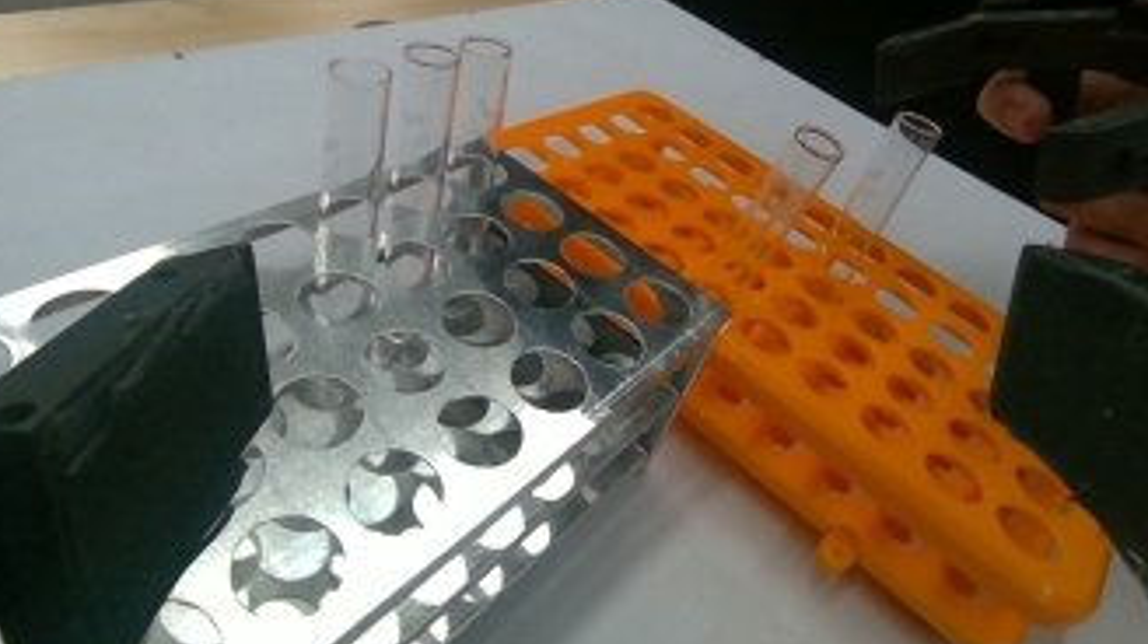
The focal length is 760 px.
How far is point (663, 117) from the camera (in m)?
0.361
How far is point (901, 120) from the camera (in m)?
0.242
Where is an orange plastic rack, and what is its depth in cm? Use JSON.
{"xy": [841, 390], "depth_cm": 24.0}
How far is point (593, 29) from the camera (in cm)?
54.5
